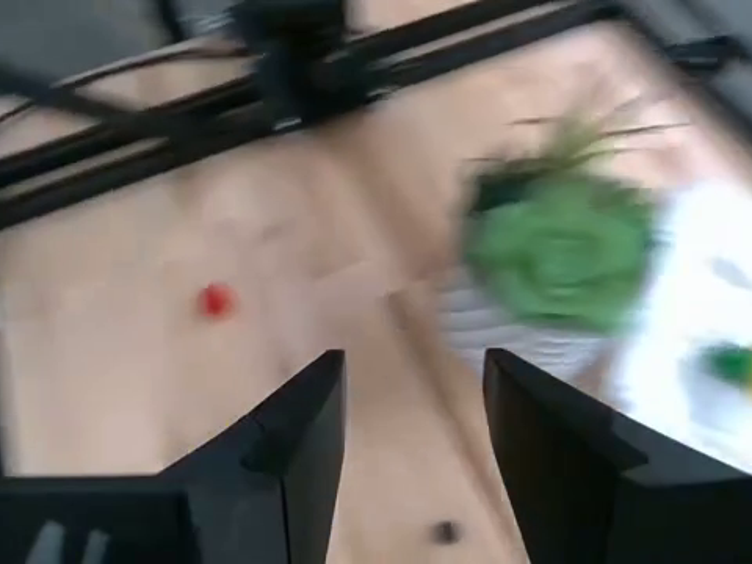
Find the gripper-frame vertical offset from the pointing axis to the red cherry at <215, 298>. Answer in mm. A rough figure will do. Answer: Down by 110 mm.
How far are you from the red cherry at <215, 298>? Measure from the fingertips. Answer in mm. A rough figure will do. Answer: Approximately 356 mm.
